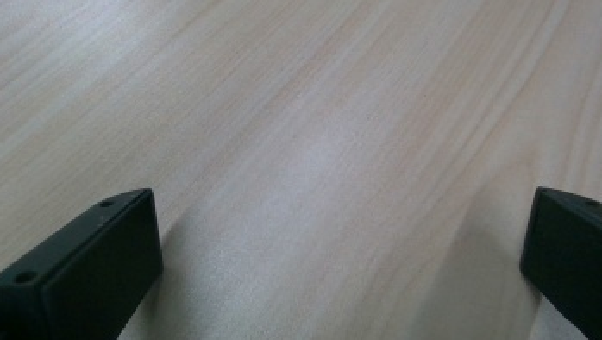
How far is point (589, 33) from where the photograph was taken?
0.136 m

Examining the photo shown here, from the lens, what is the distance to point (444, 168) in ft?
0.362

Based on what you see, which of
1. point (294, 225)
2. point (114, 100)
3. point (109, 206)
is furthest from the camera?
point (114, 100)

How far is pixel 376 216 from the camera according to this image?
104mm

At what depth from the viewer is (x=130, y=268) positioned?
0.075 m

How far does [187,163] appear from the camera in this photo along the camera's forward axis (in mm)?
112

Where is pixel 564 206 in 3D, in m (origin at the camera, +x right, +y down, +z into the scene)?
(0.050, 0.007, 0.070)

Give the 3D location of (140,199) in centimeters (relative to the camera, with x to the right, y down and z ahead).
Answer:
(-3.4, 0.6, 7.9)

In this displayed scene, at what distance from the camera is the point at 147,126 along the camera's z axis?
11.8 cm

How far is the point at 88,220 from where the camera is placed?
0.233 feet

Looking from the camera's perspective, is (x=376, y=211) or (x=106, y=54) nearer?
(x=376, y=211)

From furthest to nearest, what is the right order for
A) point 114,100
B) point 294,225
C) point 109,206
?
1. point 114,100
2. point 294,225
3. point 109,206

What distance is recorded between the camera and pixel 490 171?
0.110m

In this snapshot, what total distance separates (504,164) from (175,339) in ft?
0.337

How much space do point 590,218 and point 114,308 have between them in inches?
3.44

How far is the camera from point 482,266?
0.097 meters

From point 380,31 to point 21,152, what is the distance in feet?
0.409

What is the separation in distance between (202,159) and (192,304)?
0.137ft

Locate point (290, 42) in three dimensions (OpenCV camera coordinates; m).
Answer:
(-0.004, -0.046, 0.135)

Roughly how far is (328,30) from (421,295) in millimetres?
96

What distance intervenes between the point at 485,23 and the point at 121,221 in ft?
0.455

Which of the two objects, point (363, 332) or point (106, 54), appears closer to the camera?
point (363, 332)
